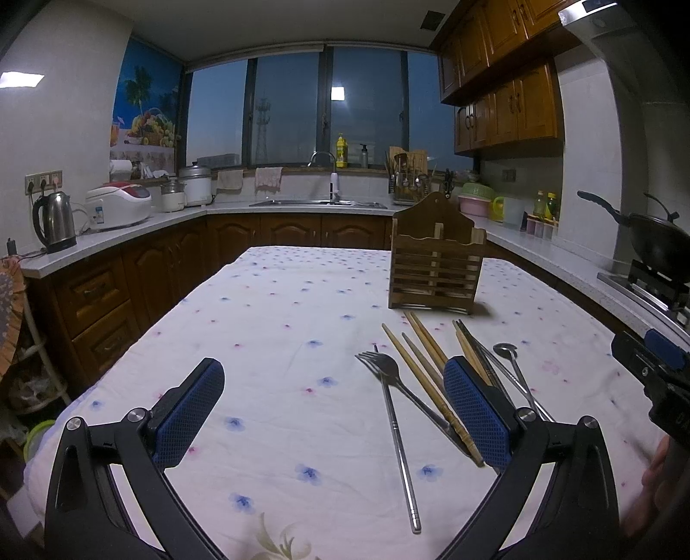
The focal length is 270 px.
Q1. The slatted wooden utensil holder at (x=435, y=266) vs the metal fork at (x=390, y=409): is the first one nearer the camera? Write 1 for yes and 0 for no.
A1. 0

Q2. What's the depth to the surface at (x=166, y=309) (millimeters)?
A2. 1139

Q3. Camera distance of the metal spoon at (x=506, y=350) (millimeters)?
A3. 290

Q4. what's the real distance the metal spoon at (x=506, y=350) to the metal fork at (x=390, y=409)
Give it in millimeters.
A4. 194

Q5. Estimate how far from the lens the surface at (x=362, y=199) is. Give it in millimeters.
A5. 1887

